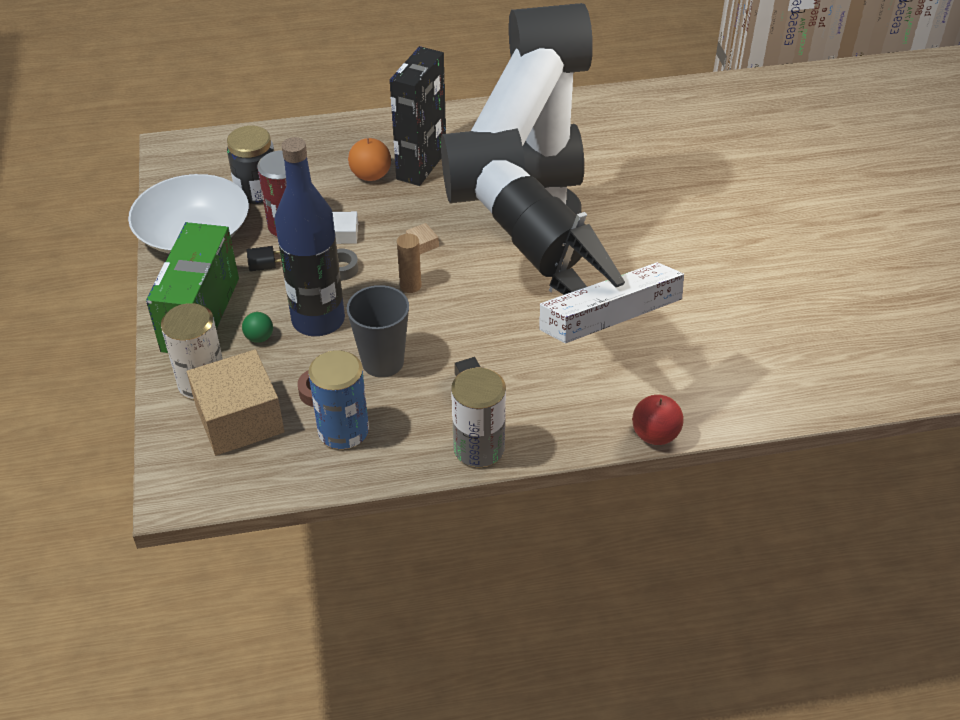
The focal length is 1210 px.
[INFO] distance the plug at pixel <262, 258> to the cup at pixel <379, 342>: 0.3 metres
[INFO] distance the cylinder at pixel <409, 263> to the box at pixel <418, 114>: 0.3 metres
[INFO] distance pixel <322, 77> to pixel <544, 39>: 1.8 metres
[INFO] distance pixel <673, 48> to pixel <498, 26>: 0.5 metres
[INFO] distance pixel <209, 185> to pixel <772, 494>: 1.2 metres
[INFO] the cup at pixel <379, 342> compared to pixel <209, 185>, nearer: the cup at pixel <379, 342>
